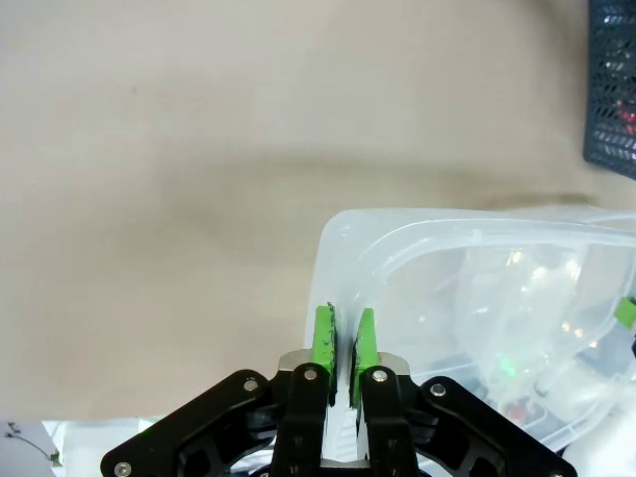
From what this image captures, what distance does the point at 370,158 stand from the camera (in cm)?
34.9

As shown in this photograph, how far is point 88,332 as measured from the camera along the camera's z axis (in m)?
0.32

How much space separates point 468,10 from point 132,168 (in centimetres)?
36.5

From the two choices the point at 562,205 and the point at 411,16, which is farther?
the point at 562,205

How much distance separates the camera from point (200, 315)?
34.7 centimetres

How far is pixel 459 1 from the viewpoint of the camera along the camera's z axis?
1.052 feet

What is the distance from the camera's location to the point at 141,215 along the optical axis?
0.30 meters

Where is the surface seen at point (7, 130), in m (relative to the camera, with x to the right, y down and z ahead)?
(-0.264, -0.092, 0.233)

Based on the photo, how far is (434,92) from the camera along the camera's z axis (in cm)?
34.7

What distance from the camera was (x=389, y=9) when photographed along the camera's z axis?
0.30 meters

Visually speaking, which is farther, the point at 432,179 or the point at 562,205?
the point at 562,205

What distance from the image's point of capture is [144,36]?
0.824 ft

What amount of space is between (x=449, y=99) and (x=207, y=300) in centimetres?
31.3

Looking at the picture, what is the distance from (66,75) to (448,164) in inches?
14.76

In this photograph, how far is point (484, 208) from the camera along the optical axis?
41.6cm

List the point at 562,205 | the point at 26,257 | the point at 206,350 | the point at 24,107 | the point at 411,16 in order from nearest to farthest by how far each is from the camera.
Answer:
the point at 24,107 < the point at 26,257 < the point at 411,16 < the point at 206,350 < the point at 562,205

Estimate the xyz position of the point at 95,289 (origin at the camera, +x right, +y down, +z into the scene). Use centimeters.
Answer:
(-20.6, 4.6, 30.5)

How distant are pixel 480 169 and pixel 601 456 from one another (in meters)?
0.54

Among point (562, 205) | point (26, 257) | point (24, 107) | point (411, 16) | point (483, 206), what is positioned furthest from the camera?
point (562, 205)

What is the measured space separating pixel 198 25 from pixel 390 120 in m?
0.19

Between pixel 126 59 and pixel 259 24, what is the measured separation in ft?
0.37

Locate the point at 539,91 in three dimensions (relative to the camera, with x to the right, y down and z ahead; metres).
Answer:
(0.275, -0.184, 0.388)
